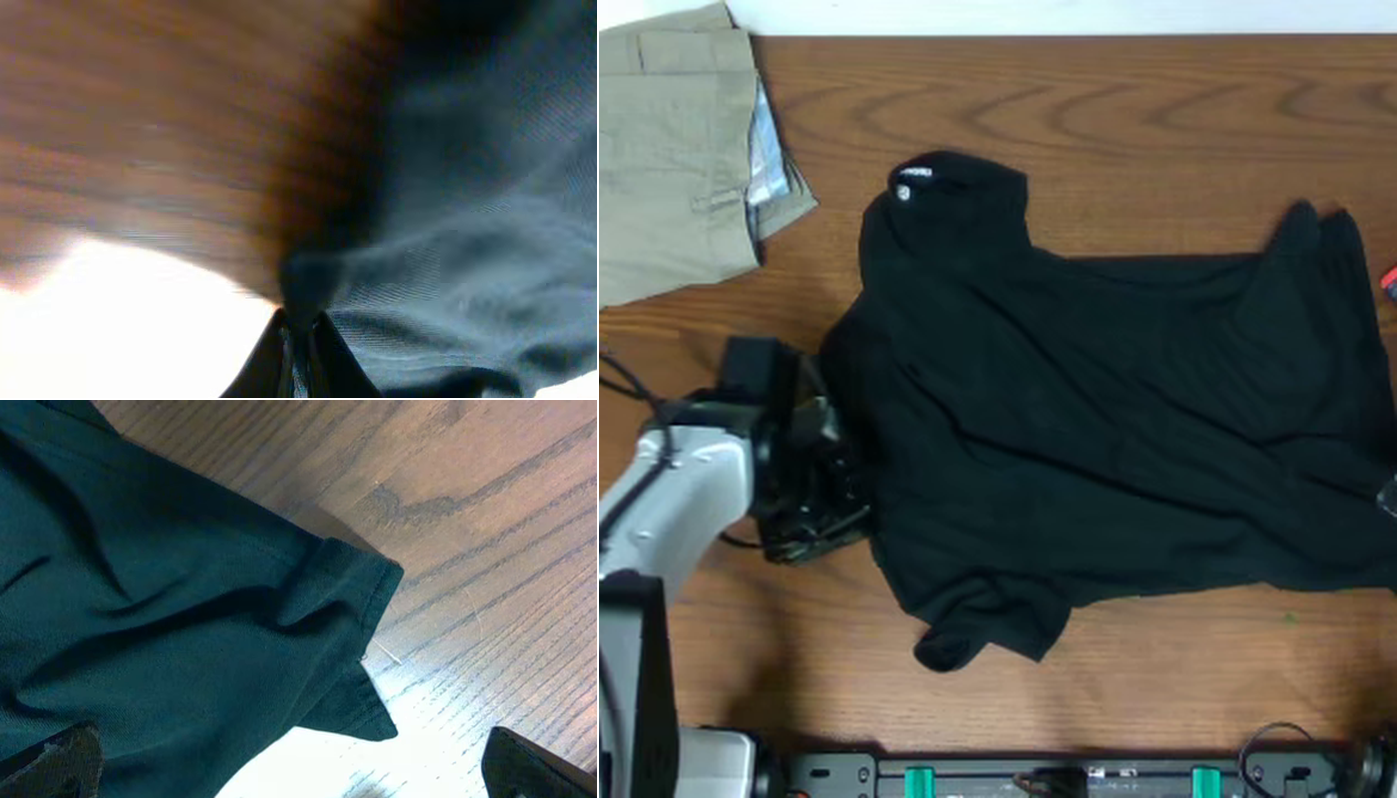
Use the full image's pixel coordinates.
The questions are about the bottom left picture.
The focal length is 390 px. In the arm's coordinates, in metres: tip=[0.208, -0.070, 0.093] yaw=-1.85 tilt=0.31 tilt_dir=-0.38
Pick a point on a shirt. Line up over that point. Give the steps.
Shirt: pixel (92, 579)
Going straight down, the gripper lands at: (287, 656)
Error right in the picture ≈ -0.098 m
Error up in the picture ≈ 0.040 m
Picture right, in the arm's axes = (cos(yaw), sin(yaw)) = (cos(-1.85), sin(-1.85)) = (-0.276, -0.961)
Picture up, in the arm's axes = (-sin(yaw), cos(yaw)) = (0.961, -0.276)
Move = error right × picture right + error up × picture up = -0.098 × (-0.276, -0.961) + 0.040 × (0.961, -0.276) = (0.065, 0.083) m
Target = tip + move = (0.208, -0.070) + (0.065, 0.083) = (0.273, 0.013) m
Distance to move = √(0.065² + 0.083²) = 0.105 m
Lined up already (within 0.02 m)? 0.105 ≥ 0.02, so no
